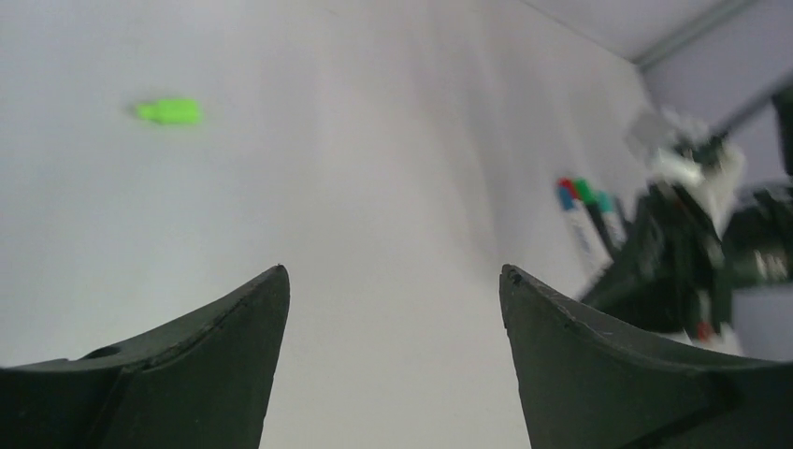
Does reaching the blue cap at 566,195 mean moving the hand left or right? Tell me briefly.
From what I can see, right.
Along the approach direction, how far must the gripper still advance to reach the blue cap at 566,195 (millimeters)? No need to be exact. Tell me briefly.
About 254 millimetres.
